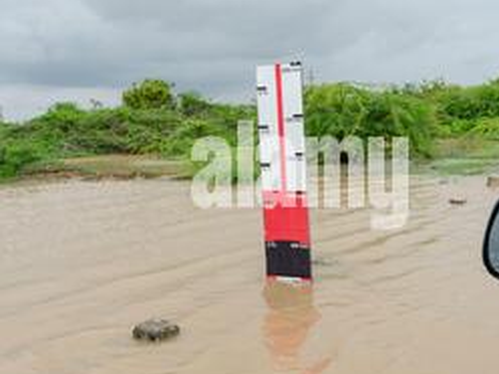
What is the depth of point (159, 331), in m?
4.281
